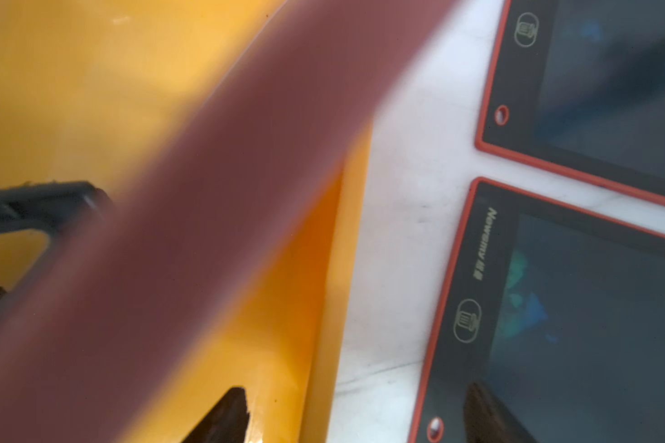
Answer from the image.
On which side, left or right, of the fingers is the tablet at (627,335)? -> Right.
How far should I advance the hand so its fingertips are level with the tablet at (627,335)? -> 57 millimetres.
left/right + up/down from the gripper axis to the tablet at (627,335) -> 141 millimetres to the right, then 25 millimetres down.
